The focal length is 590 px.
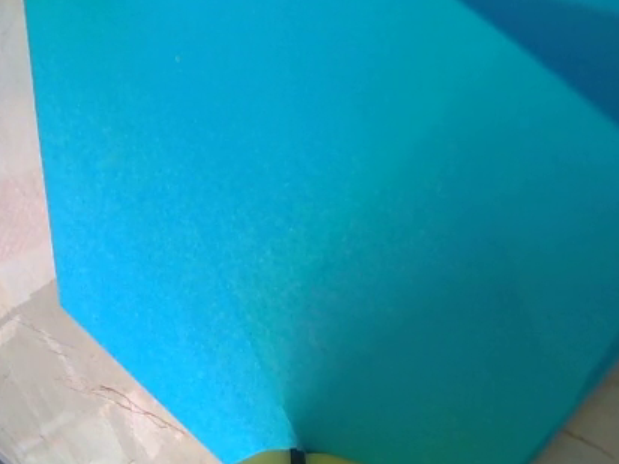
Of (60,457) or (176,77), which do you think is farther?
(60,457)

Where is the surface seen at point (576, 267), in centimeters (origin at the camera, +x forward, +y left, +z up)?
(5.0, -2.3, -0.3)

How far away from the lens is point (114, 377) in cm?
13.0

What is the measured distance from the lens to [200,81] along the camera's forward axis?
0.072 m

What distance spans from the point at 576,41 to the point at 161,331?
83 mm

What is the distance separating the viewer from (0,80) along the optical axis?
0.108 m

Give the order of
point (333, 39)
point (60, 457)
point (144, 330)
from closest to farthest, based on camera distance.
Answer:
point (333, 39) < point (144, 330) < point (60, 457)

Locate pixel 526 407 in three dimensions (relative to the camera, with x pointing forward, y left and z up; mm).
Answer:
(60, -22, -18)

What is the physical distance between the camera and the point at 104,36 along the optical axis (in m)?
0.081

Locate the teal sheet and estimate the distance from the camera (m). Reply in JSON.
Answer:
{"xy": [318, 171], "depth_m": 0.065}

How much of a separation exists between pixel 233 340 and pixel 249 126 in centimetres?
3.6

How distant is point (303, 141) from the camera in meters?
0.065

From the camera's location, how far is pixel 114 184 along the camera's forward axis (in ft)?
0.311

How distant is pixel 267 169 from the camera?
0.232 ft

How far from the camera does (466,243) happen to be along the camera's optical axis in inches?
2.23

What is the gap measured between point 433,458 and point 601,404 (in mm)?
24

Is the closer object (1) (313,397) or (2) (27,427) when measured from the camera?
(1) (313,397)
